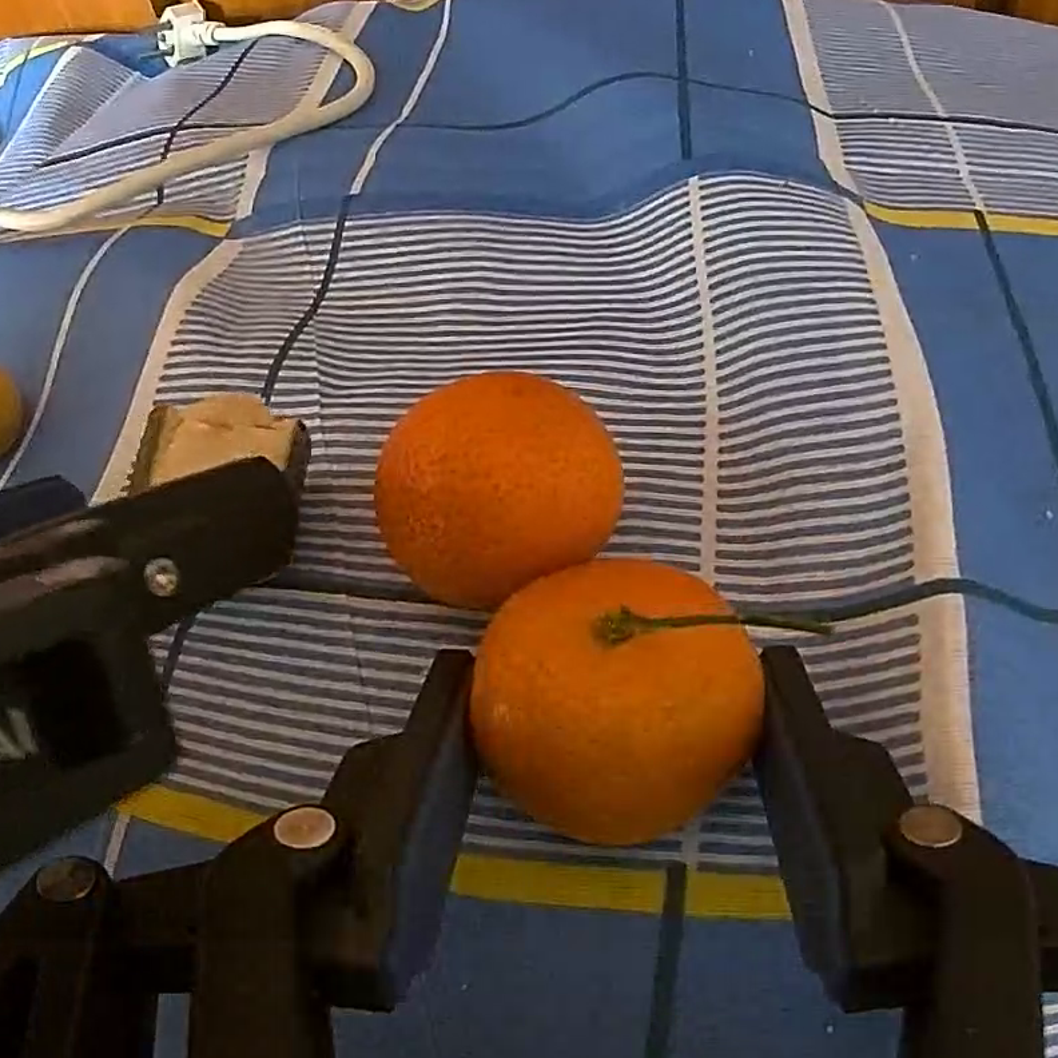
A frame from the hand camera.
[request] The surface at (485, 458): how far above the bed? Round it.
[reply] 3 centimeters.
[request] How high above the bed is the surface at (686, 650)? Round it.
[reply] 3 centimeters.
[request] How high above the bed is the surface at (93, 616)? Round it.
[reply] 7 centimeters.
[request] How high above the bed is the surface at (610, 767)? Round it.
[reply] 2 centimeters.
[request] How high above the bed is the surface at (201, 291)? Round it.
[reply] 0 centimeters.
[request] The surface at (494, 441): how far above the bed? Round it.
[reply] 3 centimeters.
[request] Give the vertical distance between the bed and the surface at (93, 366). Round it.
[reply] 0 centimeters.
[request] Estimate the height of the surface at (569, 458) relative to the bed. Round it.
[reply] 3 centimeters.
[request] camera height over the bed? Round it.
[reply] 12 centimeters.
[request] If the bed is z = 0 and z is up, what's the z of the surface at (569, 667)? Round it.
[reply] 3 centimeters.
